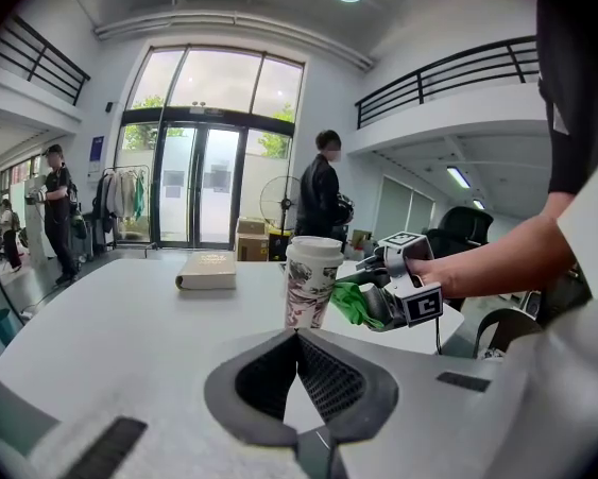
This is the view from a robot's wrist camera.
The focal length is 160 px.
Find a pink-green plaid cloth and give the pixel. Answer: No pink-green plaid cloth visible.
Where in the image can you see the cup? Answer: <310, 283>
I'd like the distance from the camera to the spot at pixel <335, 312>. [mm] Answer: 371
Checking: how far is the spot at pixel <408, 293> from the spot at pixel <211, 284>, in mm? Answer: 433
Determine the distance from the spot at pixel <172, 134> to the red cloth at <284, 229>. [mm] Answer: Not in view.
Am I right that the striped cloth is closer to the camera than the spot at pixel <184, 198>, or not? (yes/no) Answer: Can't see any striped cloth.
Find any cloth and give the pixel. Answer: <353, 302>
